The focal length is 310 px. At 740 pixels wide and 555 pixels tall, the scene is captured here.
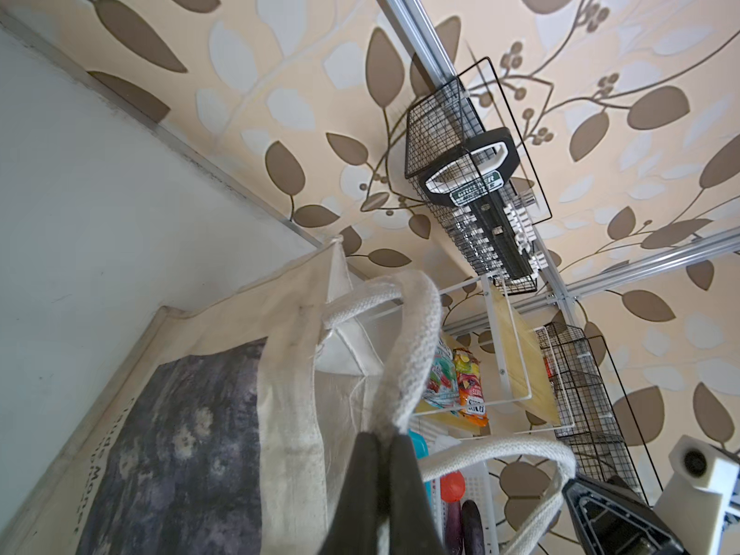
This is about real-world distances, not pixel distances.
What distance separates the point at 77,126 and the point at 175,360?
35.2 centimetres

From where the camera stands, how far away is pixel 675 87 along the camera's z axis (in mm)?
462

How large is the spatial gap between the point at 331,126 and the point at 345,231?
247mm

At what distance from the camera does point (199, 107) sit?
527mm

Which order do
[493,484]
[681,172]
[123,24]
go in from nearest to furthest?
[123,24] < [681,172] < [493,484]

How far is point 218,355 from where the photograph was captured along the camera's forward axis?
0.924 ft

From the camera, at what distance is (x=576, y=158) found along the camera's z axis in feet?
1.857

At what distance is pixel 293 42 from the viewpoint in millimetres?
445

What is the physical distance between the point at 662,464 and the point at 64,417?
1.019 meters

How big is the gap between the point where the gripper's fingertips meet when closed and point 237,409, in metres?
0.171

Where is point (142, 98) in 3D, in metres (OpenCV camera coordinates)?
(-0.366, -0.271, 0.519)

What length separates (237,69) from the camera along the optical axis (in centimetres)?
47.7

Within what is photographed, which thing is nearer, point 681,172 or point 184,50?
point 184,50

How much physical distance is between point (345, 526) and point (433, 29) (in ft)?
1.648

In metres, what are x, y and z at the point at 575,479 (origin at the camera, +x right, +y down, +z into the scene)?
(0.177, 0.163, 0.256)

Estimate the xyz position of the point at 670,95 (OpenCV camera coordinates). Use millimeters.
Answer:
(487, -274, 472)

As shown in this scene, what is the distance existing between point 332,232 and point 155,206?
354 millimetres

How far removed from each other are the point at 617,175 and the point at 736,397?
500 mm

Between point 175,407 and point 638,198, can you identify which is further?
point 638,198

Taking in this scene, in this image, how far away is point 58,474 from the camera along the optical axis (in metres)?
0.321

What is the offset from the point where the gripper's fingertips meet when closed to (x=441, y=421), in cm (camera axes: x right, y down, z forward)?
(13.7, 21.1, 50.3)

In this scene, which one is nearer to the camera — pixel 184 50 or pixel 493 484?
pixel 184 50

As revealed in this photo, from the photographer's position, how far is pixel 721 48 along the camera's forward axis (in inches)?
16.53

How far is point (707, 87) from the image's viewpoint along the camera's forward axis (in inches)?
18.11

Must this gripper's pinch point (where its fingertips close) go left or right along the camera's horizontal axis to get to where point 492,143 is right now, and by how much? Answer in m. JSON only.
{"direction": "right", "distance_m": 0.147}

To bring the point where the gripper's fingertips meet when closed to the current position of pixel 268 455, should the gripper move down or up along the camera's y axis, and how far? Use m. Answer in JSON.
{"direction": "down", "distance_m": 0.054}

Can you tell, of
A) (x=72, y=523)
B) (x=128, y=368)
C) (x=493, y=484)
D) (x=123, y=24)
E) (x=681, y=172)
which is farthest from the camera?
(x=493, y=484)
